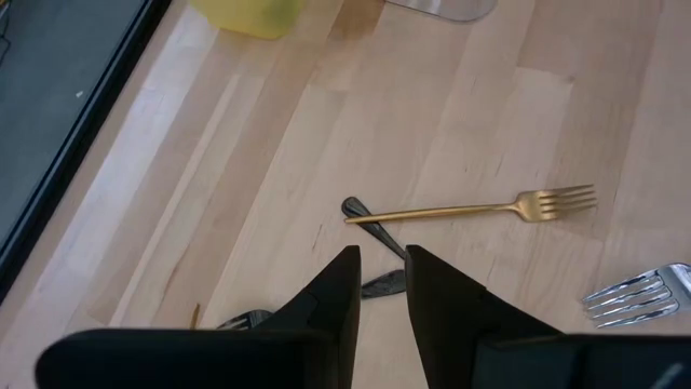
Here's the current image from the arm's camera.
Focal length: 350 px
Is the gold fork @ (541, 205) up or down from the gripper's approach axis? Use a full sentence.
To aim directly at the gold fork @ (541, 205), the end effector must shift, in its own frame, down.
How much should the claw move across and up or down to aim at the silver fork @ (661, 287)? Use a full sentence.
To aim the arm at the silver fork @ (661, 287), jog it 18.2 cm to the right and 6.9 cm down.
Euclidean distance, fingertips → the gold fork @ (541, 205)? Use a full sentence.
Distance from the claw tips to the gold fork @ (541, 205) is estimated at 20.7 cm.
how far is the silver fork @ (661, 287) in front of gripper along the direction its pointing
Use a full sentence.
The gripper's remaining advance to be level with the silver fork @ (661, 287) is 8.5 cm.
